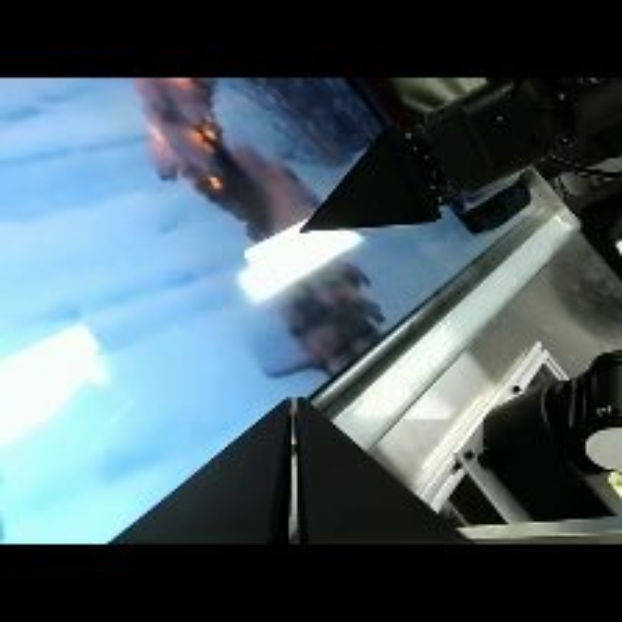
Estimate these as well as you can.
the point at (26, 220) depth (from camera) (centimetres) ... 47.7
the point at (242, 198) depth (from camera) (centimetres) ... 61.9
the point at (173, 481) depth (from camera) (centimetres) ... 45.3
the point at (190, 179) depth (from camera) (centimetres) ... 59.1
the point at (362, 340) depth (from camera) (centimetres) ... 62.9
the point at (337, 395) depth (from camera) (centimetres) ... 57.7
